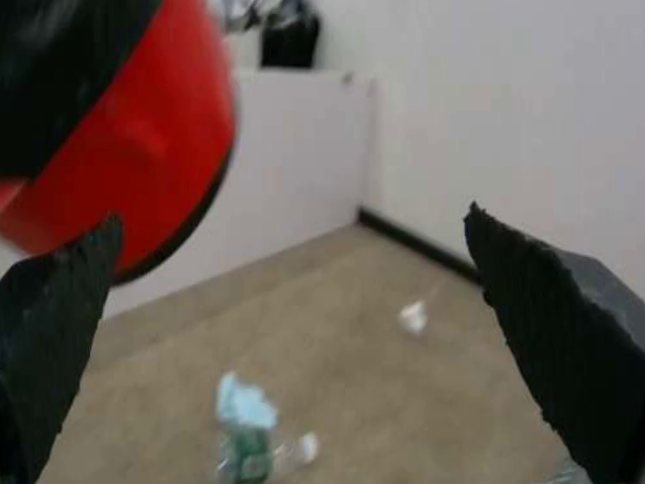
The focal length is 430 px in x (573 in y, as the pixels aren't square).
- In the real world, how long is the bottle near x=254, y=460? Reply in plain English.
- I'd say 14.6 centimeters.
